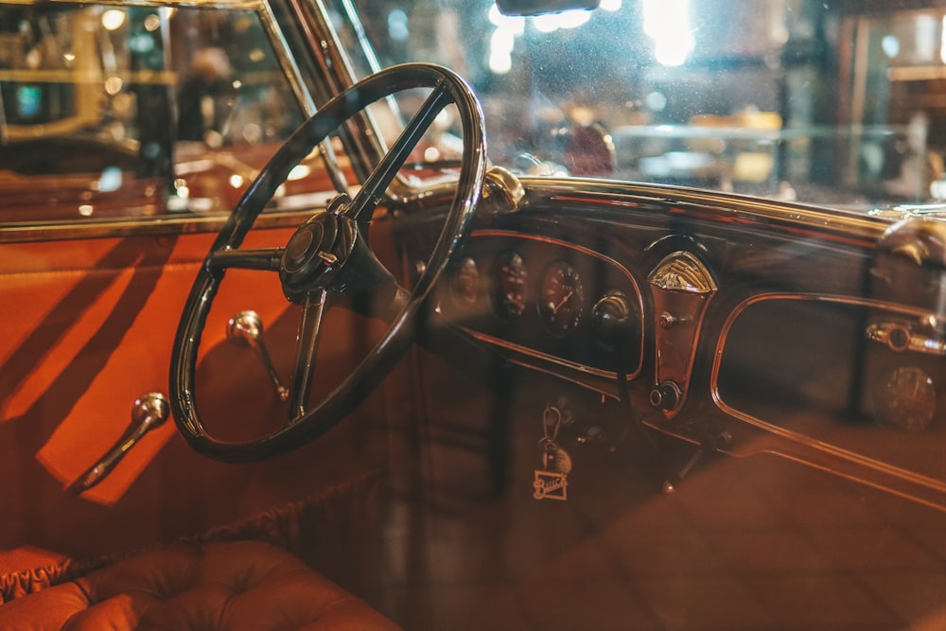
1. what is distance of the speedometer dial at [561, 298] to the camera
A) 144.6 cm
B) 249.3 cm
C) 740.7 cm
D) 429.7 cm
A
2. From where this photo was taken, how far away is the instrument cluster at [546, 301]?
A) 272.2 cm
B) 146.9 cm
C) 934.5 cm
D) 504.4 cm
B
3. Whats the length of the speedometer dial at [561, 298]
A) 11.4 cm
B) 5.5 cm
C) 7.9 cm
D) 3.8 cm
C
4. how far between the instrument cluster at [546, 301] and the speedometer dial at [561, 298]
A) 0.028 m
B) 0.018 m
A
